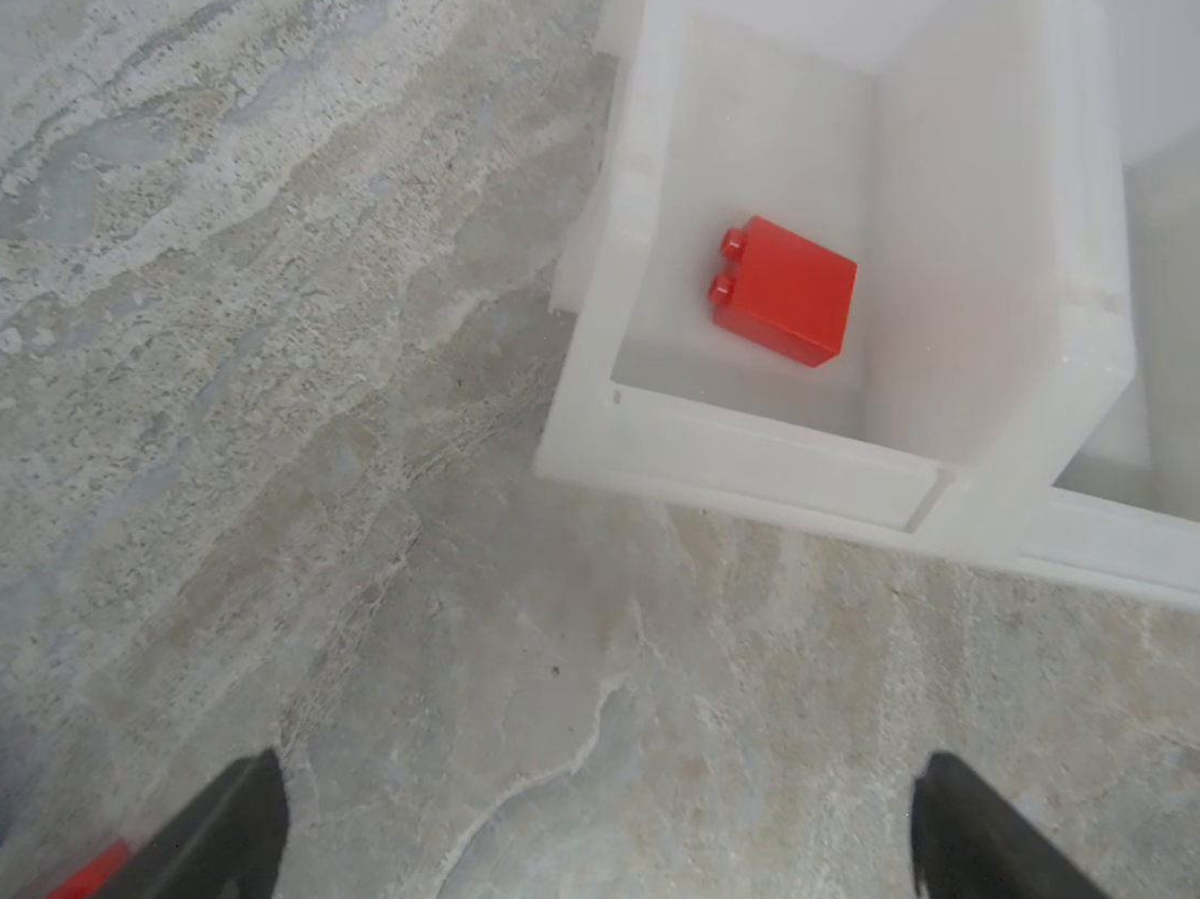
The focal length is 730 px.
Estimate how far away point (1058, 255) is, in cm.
18.1
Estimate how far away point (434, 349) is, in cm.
21.4
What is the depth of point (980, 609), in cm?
23.9
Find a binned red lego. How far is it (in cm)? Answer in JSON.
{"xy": [783, 293], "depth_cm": 22.9}
